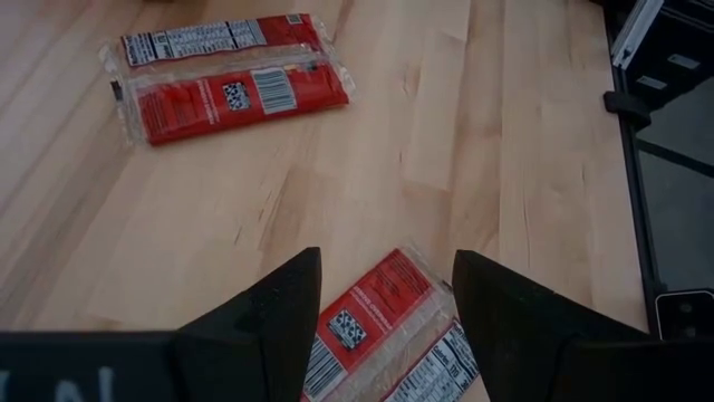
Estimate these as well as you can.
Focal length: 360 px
Gripper direction (vertical, image) to get away from the barcode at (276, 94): down.
The position of the barcode at (276, 94), relative to the red popcorn bag at (214, 77) in the camera's left/right, up/down and forward/back directions, is 46mm to the right, 10mm down and 10mm forward.
